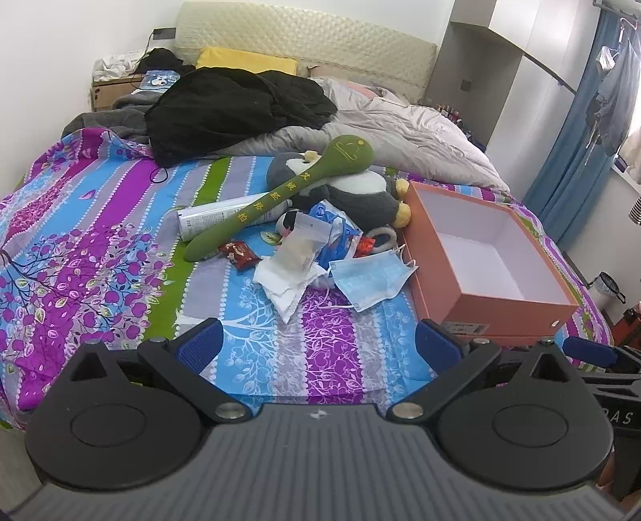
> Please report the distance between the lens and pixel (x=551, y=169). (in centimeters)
189.9 cm or so.
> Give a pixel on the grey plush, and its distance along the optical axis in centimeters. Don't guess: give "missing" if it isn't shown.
(x=357, y=192), 58.7 cm
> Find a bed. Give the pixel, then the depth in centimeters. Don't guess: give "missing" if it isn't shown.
(x=100, y=225), 48.0 cm
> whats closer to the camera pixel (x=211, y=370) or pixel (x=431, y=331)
Pixel (x=431, y=331) is in front.
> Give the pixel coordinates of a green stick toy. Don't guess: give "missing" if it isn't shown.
(x=281, y=196)
